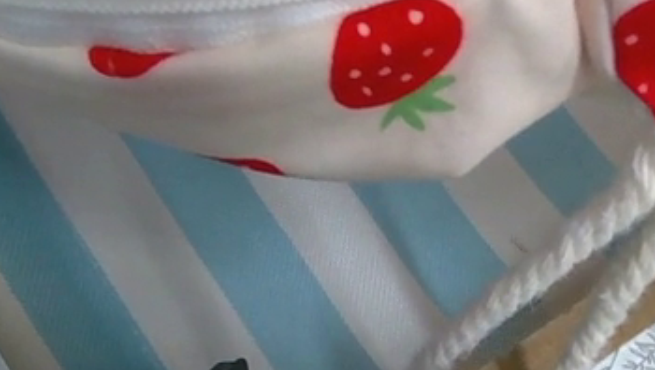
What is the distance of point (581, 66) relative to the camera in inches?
3.74

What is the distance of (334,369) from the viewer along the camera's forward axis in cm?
18.5

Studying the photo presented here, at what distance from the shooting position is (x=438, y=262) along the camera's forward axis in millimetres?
194

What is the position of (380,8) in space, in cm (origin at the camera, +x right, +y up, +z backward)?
(0.6, 1.8, -8.9)

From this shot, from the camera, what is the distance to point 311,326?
0.189m

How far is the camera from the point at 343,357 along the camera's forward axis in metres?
0.186

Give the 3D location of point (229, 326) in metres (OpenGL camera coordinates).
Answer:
(-0.023, -0.033, -0.186)

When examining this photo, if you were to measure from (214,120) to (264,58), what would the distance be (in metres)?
0.014

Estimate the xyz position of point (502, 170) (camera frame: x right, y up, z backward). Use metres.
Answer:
(0.042, 0.003, -0.196)

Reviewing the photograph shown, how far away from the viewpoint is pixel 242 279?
192mm

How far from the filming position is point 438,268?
19.3 cm

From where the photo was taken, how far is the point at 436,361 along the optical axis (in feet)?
0.437

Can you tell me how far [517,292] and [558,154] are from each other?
0.268 feet

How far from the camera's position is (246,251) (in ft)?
0.639
